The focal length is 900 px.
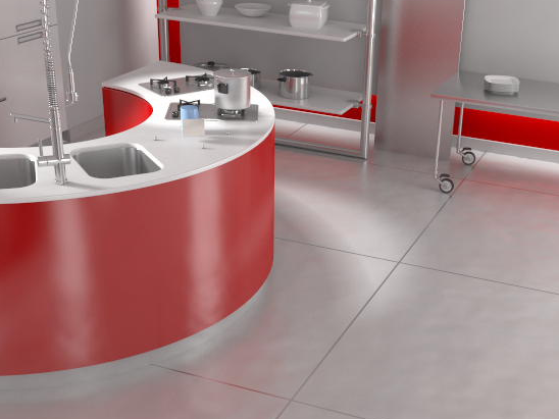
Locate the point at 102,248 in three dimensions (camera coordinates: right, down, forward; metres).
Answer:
(-0.71, 0.16, 3.73)

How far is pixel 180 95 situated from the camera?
493 cm

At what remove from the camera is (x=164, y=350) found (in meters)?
4.11

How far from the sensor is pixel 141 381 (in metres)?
3.96

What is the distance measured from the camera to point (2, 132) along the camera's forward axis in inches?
247

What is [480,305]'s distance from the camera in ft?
15.2

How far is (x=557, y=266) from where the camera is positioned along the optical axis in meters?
5.06

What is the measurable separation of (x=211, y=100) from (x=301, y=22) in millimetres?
1817

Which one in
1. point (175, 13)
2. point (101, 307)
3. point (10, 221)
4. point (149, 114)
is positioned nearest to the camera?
point (10, 221)

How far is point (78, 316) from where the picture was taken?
149 inches

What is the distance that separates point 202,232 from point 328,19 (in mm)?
3259

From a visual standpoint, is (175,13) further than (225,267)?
Yes

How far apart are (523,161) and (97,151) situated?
3708 millimetres

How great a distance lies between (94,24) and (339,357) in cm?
390

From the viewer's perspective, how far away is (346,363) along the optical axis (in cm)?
409

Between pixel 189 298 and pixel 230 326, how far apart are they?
42 centimetres

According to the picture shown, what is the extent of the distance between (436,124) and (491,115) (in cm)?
50

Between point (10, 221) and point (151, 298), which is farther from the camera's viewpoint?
point (151, 298)

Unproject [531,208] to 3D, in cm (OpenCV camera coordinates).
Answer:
(166, -1, 587)

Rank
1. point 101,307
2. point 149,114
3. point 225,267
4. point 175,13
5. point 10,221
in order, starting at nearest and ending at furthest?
point 10,221
point 101,307
point 225,267
point 149,114
point 175,13

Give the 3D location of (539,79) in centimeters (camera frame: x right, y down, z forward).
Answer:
(182, -92, 629)

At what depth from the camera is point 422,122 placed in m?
6.69
